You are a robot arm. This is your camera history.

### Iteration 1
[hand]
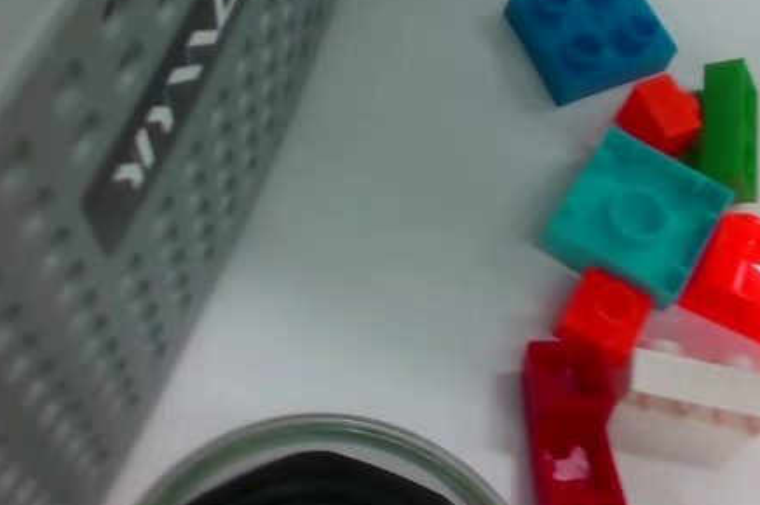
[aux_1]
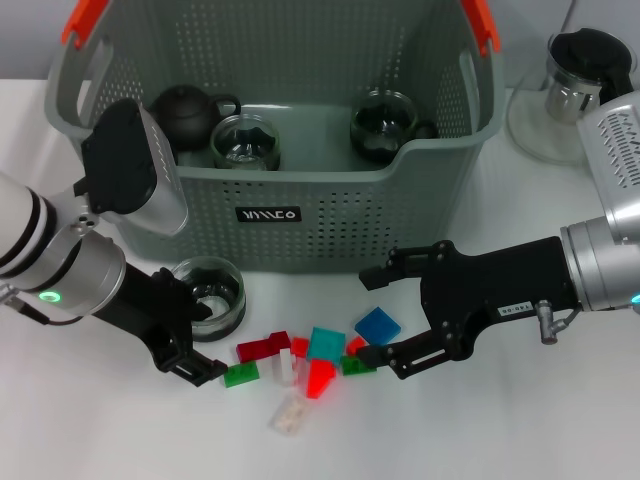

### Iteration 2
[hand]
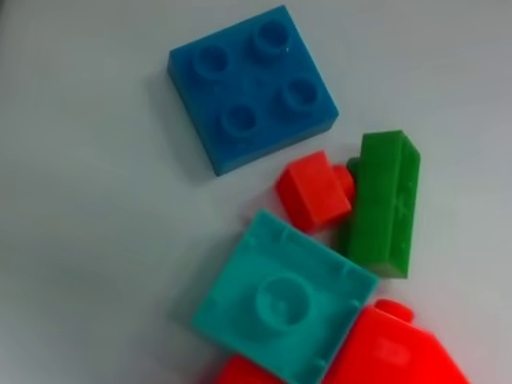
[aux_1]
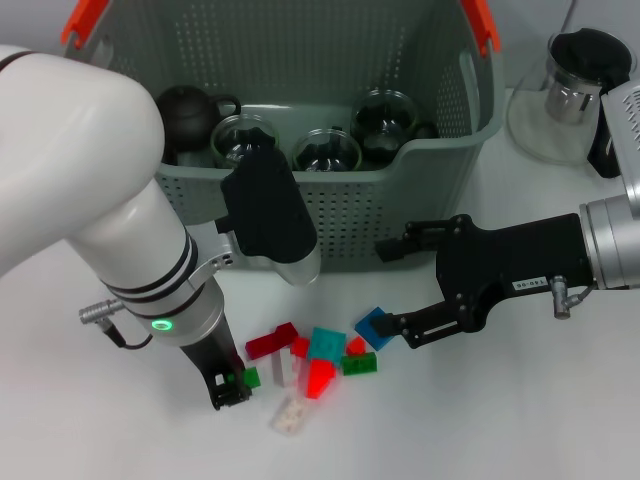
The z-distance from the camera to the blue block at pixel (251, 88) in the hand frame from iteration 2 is 19.6 cm.
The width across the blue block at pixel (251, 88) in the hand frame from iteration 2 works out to 3.2 cm.
